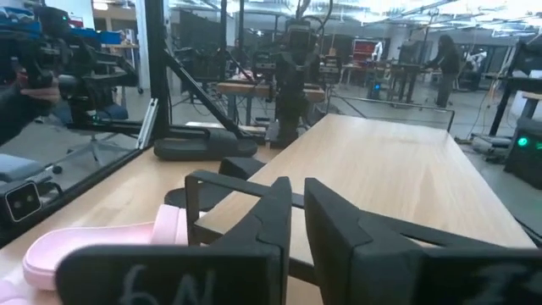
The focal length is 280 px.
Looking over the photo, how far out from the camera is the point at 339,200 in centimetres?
8.5

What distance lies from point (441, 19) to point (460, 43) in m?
0.431

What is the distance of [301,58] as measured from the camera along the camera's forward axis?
58.4cm

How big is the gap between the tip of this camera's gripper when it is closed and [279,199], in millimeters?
27

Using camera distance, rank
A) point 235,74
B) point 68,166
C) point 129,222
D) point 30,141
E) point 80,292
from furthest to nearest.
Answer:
point 30,141, point 68,166, point 235,74, point 129,222, point 80,292

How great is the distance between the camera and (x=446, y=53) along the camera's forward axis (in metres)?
3.835

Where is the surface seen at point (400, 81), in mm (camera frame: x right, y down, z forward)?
(1889, -1011, 3977)

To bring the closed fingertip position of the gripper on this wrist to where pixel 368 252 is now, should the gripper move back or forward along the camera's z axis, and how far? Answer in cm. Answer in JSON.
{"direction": "back", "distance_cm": 5.3}

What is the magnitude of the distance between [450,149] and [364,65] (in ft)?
13.072

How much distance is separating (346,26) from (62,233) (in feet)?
13.543

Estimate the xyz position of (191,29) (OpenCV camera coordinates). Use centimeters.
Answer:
(-61.0, -95.2, 213.6)

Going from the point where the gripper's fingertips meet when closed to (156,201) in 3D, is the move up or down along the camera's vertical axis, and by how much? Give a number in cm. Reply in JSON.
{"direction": "down", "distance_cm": 6.5}

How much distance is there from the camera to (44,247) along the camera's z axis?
287 millimetres

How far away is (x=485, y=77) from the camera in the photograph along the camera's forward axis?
3.879 metres

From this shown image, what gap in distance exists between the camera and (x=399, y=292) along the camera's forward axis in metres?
0.045

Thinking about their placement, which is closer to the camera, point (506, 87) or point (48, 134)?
point (48, 134)

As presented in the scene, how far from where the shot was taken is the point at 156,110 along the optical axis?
0.737 m

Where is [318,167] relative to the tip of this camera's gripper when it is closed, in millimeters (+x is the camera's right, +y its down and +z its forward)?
(35, -4, 147)

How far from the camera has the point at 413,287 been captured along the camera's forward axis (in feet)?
0.134

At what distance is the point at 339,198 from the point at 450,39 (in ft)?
15.490

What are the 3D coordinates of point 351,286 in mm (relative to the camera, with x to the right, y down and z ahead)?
(19, 31, 63)

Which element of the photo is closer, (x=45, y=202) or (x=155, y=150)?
(x=45, y=202)

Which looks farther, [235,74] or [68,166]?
[68,166]

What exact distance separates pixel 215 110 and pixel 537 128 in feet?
11.665

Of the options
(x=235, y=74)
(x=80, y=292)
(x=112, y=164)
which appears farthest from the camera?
(x=235, y=74)

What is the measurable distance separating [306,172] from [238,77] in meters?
1.999

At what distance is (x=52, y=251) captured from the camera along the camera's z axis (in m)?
0.284
